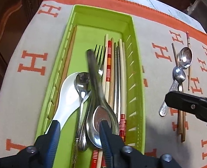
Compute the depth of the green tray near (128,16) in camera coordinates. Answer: 240 mm
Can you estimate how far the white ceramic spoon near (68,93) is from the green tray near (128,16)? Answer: 185 mm
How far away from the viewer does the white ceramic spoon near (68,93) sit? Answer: 176 mm
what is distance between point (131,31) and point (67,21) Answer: 135 mm
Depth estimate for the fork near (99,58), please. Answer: 227 mm
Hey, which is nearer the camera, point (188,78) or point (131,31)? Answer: point (131,31)
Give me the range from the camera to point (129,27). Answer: 247 mm
